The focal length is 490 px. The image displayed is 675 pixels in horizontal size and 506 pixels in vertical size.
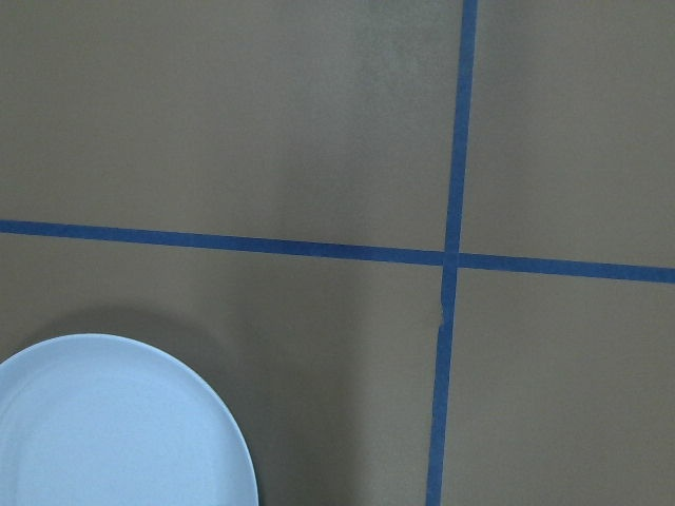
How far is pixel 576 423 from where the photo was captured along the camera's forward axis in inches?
12.81

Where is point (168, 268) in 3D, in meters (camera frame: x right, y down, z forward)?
(-0.124, 0.012, 0.356)

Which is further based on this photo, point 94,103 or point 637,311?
point 94,103

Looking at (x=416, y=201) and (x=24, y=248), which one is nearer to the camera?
(x=416, y=201)

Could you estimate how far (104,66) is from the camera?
14.36 inches

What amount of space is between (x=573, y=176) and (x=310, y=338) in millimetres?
212

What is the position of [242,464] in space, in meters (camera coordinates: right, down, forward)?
(-0.064, 0.142, 0.325)

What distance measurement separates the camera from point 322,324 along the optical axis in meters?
0.34

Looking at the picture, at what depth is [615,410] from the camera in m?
0.32

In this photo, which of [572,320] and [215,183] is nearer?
[572,320]

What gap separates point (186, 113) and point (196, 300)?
0.14m

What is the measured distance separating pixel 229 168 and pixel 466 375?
222 mm

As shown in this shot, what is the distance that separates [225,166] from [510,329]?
23.1cm

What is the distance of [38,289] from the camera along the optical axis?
36.5 cm

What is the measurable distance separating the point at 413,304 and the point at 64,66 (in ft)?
1.03

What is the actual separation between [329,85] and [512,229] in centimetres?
16.3

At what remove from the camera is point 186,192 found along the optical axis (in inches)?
14.00

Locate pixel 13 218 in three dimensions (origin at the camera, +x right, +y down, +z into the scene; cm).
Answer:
(-24.6, -2.5, 36.8)

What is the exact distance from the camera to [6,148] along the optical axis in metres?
0.37

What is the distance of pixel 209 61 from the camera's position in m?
0.36

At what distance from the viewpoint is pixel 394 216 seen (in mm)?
341
